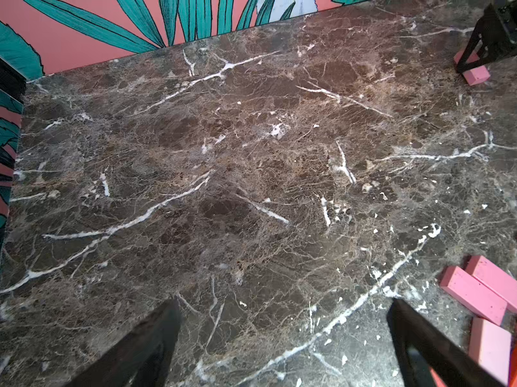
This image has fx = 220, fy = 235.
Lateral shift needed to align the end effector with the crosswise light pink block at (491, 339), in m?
0.224 meters to the right
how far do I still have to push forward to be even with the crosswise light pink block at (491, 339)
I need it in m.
approximately 0.076 meters
